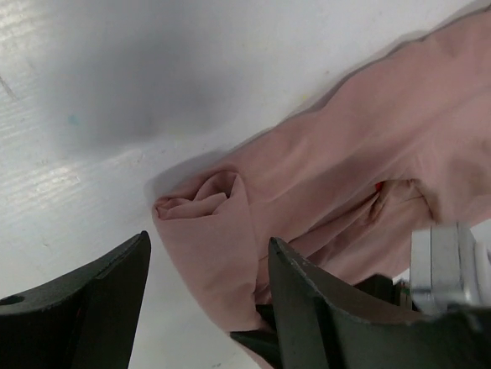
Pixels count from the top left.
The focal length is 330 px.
**Question:** Measure the sideways offset of the pink cloth seen at (405,125) from the jaws. (in centimeters)
**Answer:** right by 15 centimeters

**Question:** Would the gripper still be short of the pink cloth seen at (405,125) after advancing 20 centimeters in the direction it points?
**Answer:** nope

